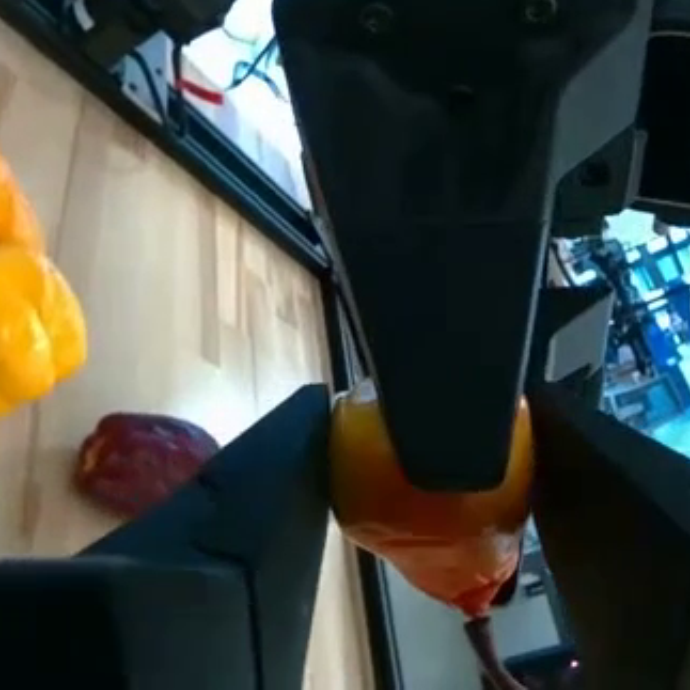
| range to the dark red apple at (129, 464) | 15.2 inches |
